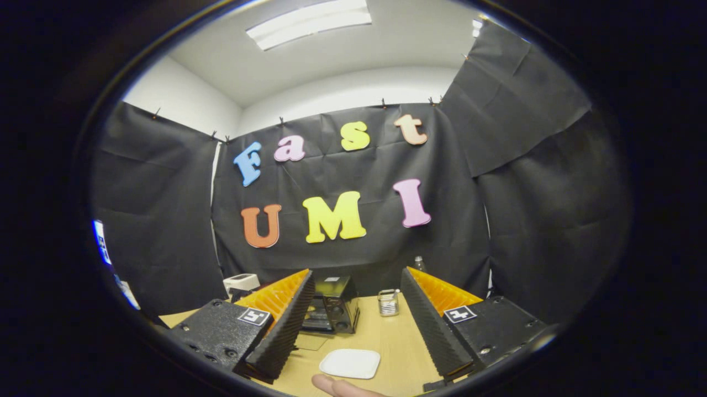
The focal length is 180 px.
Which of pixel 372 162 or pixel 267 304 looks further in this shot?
pixel 372 162

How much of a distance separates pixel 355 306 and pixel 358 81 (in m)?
2.354

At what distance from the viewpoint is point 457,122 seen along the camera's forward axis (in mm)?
960

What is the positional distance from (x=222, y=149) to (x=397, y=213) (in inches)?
62.41

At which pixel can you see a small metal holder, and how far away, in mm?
(389,301), 544 mm

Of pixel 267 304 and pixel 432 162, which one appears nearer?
pixel 267 304

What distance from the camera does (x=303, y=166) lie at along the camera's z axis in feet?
3.634

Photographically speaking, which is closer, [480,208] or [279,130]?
[480,208]

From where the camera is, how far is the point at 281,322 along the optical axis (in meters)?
0.067

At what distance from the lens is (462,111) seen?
0.861 m

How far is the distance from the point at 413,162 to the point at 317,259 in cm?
86.9

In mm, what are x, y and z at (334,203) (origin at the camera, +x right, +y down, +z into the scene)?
(-117, 6, 1031)

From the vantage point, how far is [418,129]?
1.121 metres

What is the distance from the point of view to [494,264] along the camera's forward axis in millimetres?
688

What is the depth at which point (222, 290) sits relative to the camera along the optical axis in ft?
2.432

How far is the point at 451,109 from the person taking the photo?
0.981m

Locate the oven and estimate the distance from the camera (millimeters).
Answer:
(331, 311), 401 millimeters

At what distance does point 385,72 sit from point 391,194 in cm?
194.4

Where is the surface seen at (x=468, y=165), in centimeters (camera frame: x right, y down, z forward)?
(70.8, -25.9, 91.9)
